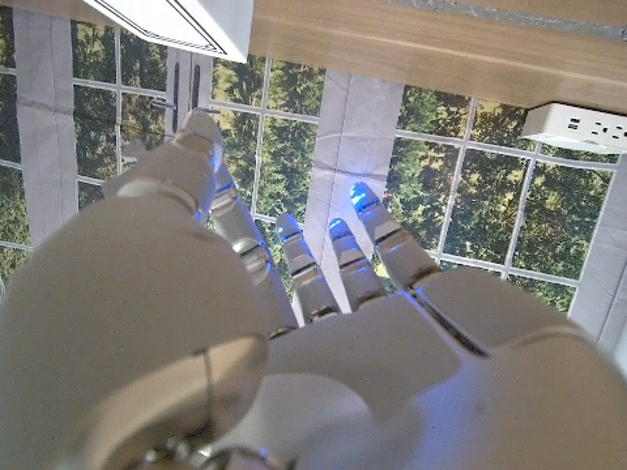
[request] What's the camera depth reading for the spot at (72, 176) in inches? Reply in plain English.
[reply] The estimated depth of the spot at (72, 176) from the camera is 27.8 inches.
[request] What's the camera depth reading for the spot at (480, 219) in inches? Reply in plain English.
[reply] The estimated depth of the spot at (480, 219) from the camera is 21.6 inches.
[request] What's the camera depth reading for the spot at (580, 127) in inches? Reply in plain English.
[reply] The estimated depth of the spot at (580, 127) from the camera is 17.4 inches.
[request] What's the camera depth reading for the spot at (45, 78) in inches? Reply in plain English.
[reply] The estimated depth of the spot at (45, 78) from the camera is 26.4 inches.
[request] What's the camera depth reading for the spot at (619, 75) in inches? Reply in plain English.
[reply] The estimated depth of the spot at (619, 75) from the camera is 13.0 inches.
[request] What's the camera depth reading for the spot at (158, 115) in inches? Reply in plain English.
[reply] The estimated depth of the spot at (158, 115) from the camera is 24.9 inches.
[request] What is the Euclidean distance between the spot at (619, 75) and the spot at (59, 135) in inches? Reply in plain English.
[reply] From the spot at (619, 75) to the spot at (59, 135) it is 39.4 inches.
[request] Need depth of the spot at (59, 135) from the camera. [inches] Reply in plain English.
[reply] The camera's distance to the spot at (59, 135) comes out to 27.2 inches.
